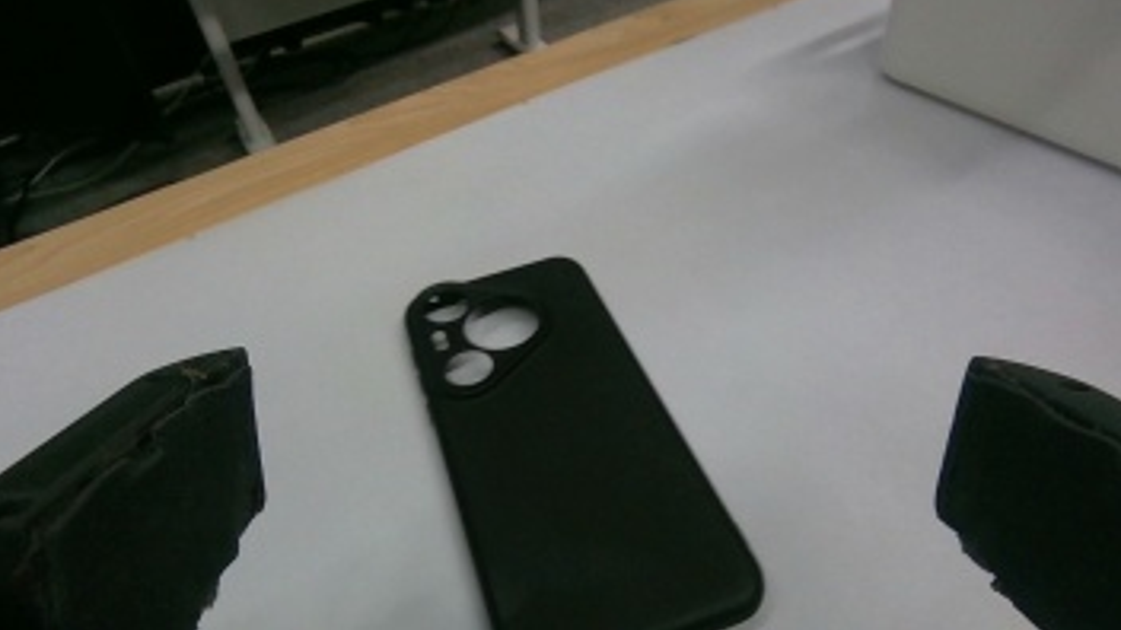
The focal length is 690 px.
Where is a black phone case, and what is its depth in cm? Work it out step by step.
Position in the image: (578, 462)
Edge pixels: (458, 500), (675, 428)
Size in the image = sqrt((675 - 458)^2 + (500 - 428)^2) = 229 px
Real size: about 7.4 cm
Distance from the camera = focal length * real size / size in the image = 690 * 7.4 / 229 = 22.3 cm
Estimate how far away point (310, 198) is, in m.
0.356
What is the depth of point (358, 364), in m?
0.273
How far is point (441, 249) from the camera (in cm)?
31.7
